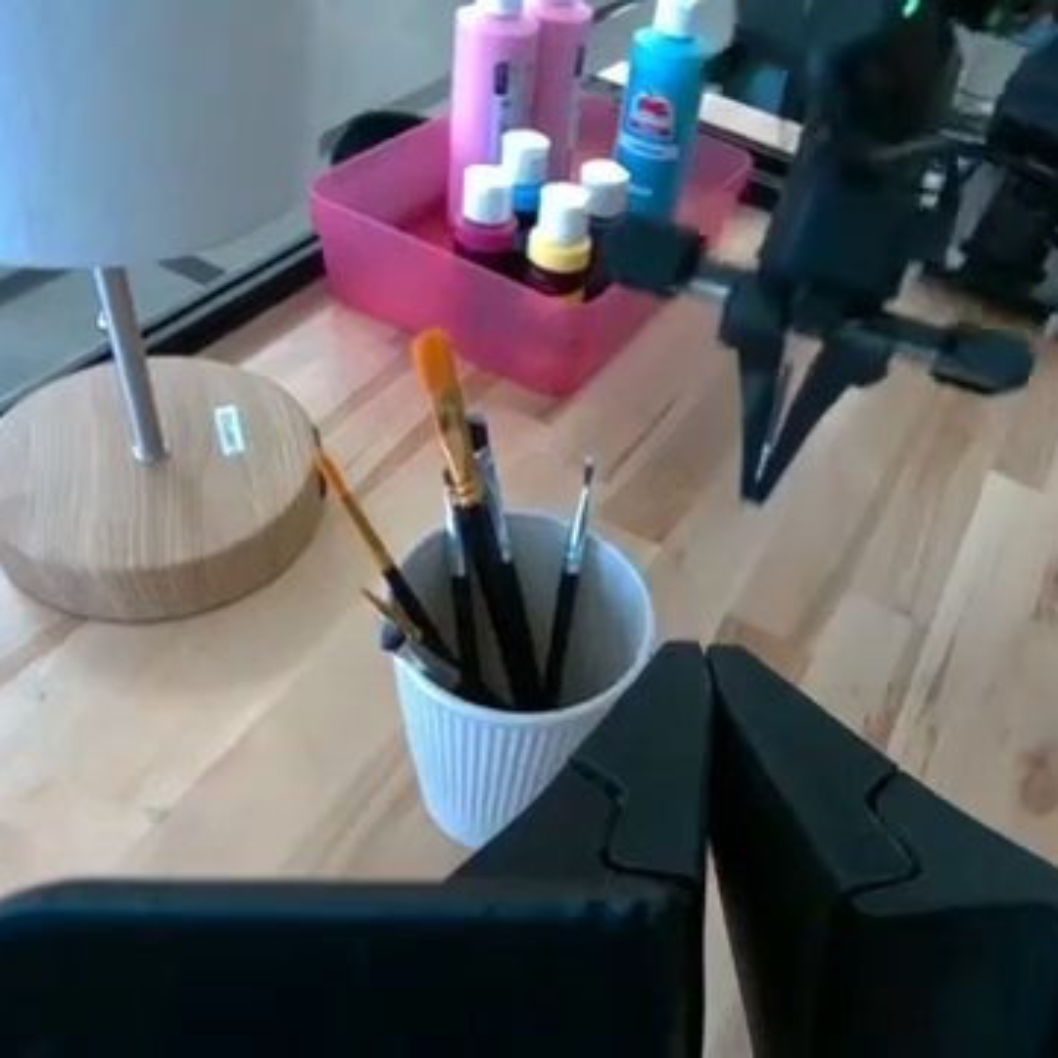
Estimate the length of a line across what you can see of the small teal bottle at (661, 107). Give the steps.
True size ≈ 4.8 cm
Opposite edges: (623, 101), (698, 113)
Size in pixels = √((698 − 623)² + (113 − 101)²) = 76 px
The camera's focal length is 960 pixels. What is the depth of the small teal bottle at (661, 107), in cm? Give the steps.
Depth = focal length × true size / size in pixels = 960 × 4.8 / 76 = 60.6 cm
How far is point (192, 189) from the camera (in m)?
0.277
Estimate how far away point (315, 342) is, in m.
0.542
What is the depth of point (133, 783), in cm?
34.7
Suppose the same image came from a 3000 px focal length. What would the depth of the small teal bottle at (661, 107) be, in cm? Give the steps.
Depth = focal length × true size / size in pixels = 3000 × 4.8 / 76 = 189.5 cm
